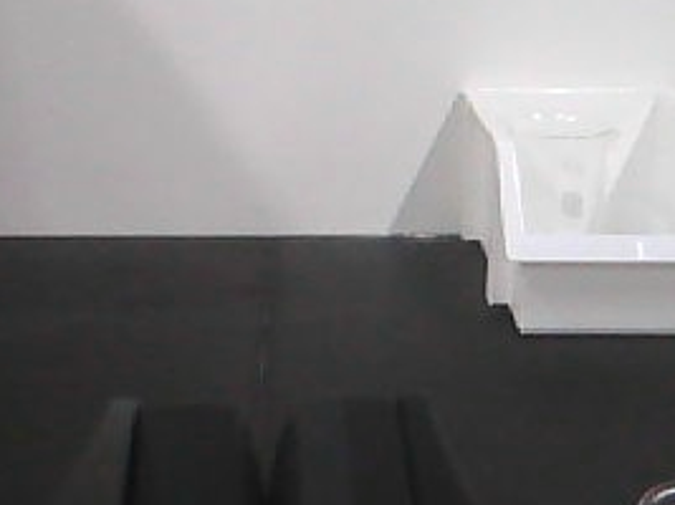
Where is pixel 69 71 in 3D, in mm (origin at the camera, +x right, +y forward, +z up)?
(-197, 900, 133)

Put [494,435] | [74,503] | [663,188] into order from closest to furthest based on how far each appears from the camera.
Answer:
[74,503] → [494,435] → [663,188]

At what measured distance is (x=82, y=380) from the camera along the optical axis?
2.222 feet

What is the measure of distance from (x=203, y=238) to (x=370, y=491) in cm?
83.7

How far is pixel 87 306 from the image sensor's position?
786mm

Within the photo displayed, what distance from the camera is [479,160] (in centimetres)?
84.6

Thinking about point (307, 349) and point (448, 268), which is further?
point (448, 268)

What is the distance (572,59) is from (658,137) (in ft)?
0.278

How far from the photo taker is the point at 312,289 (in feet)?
2.692

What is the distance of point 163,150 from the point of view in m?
0.920

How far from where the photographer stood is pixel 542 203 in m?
0.879

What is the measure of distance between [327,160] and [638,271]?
0.913 feet

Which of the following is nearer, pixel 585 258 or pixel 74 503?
pixel 74 503

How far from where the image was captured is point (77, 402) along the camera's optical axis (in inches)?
25.51

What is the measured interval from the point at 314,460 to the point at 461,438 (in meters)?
0.531

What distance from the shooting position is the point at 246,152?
3.030 feet

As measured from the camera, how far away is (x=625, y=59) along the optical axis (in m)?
0.913

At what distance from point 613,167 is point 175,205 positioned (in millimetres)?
322

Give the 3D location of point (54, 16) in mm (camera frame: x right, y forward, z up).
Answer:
(-205, 887, 172)

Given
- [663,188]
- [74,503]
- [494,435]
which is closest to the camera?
[74,503]

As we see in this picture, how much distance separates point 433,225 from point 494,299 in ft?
0.551

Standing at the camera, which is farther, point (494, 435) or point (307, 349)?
point (307, 349)

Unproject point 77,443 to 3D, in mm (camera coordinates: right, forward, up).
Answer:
(-126, 607, -92)
